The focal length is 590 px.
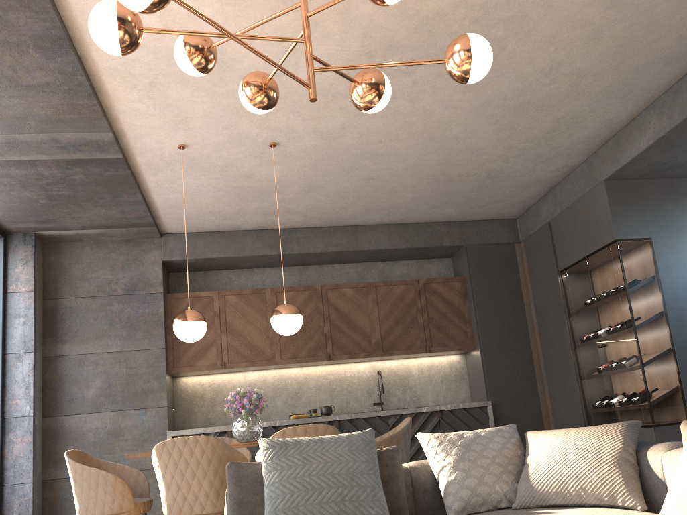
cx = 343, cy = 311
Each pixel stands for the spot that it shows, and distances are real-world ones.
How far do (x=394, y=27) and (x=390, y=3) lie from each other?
52.4 inches

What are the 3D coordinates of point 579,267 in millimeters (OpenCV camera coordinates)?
(2316, -438, 5818)

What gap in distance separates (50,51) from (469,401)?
543 centimetres

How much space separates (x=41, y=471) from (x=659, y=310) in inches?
231

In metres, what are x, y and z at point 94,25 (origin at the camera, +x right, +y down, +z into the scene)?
(-0.89, -1.02, 2.12)

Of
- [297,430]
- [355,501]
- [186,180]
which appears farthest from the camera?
[186,180]

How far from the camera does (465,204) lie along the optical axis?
253 inches

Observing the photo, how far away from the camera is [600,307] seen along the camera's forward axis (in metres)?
5.52

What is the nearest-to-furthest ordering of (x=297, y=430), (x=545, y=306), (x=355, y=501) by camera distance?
(x=355, y=501), (x=297, y=430), (x=545, y=306)

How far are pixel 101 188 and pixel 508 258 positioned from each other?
440 centimetres

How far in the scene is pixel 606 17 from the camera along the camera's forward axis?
3.57 metres

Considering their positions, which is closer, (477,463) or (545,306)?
(477,463)

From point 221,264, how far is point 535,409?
3.85 m

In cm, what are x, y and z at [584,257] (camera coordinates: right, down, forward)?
(232, -53, 571)

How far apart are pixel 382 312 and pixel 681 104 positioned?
348 cm

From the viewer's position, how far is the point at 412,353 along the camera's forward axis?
21.8 ft

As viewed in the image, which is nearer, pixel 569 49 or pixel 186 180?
pixel 569 49

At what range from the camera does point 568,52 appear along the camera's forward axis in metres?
3.88

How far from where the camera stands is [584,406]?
589cm

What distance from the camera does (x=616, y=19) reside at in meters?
3.59

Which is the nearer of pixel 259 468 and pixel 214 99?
pixel 259 468

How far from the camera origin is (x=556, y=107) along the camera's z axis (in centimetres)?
457

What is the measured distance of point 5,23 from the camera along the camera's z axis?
3070mm
